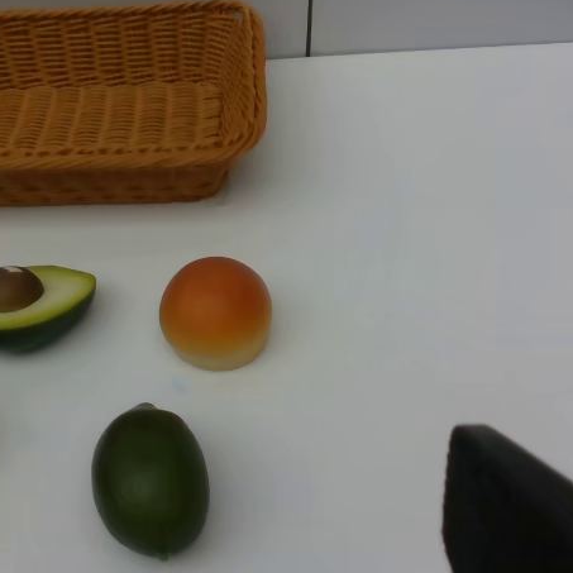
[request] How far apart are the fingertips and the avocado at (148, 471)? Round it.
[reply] 24 cm
